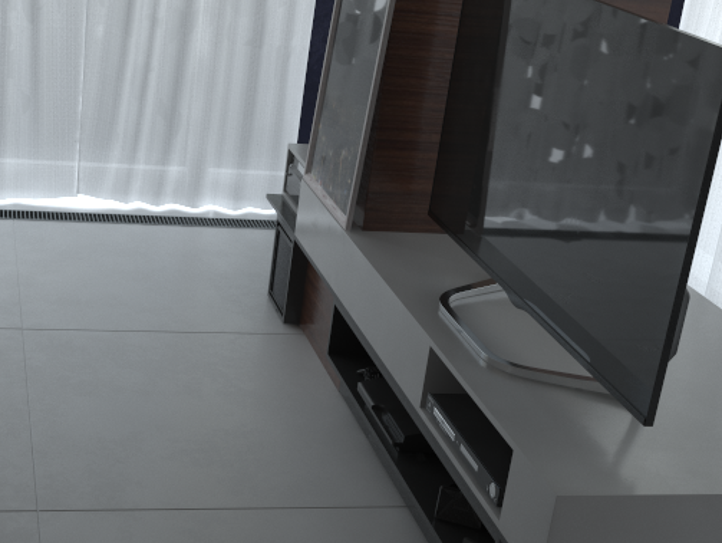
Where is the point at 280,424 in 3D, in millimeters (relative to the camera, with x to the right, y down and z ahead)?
(-223, 422, 3497)

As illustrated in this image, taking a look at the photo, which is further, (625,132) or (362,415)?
(362,415)

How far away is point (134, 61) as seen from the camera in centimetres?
493

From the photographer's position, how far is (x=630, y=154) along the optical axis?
2493 millimetres

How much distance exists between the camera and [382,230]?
3.60 metres

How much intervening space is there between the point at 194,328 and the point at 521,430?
1.74 meters

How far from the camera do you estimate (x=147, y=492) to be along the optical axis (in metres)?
3.06

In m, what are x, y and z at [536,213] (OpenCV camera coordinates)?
(0.39, -0.13, 2.88)

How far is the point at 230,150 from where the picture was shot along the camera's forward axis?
5.15m

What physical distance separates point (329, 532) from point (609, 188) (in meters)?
1.06

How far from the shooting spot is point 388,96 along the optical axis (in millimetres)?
3455

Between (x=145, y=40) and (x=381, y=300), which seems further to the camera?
(x=145, y=40)

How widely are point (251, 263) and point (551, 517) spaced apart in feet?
8.30

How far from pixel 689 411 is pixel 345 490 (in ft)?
2.98

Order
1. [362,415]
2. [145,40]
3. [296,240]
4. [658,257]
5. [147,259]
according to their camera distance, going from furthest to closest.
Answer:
[145,40] → [147,259] → [296,240] → [362,415] → [658,257]

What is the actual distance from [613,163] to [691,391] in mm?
586

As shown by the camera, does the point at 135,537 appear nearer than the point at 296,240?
Yes

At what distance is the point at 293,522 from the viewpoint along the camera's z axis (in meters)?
3.03

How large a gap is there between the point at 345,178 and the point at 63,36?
1732 millimetres

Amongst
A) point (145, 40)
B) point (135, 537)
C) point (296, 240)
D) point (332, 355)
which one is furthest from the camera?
point (145, 40)

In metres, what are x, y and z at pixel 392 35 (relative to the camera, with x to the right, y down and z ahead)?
(0.08, -0.63, 3.39)

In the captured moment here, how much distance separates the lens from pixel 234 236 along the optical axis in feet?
16.2

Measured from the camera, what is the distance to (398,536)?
3.04 meters
